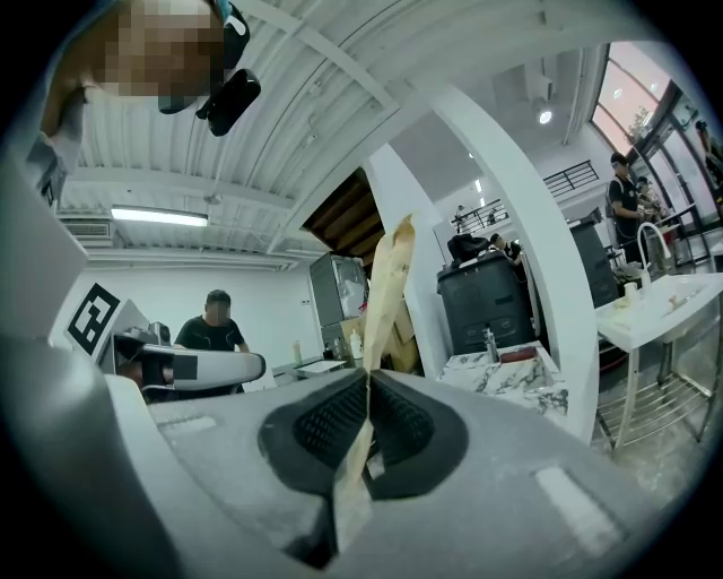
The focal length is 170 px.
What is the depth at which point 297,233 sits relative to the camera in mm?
2562

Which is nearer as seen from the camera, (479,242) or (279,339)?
(479,242)

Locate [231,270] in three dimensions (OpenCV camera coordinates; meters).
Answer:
(-2.578, -0.281, 2.790)

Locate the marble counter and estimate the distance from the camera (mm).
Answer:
(510, 366), 581 mm

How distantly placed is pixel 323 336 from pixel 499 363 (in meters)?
1.88

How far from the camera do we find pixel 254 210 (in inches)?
83.63

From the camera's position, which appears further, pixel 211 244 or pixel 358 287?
pixel 211 244

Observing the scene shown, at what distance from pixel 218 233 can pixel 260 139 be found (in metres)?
1.85

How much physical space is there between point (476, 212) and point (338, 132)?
6039mm

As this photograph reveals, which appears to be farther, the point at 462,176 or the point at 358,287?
the point at 462,176

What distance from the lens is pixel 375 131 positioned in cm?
124.4

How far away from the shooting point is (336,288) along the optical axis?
6.296ft

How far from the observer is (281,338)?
309.8cm

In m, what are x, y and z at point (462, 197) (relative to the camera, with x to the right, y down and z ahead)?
(3.725, -3.365, 5.582)

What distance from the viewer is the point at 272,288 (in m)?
3.29

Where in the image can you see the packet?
[384,290]

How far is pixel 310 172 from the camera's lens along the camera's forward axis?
5.834 feet

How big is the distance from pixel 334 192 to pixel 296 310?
2.50m

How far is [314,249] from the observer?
10.978ft
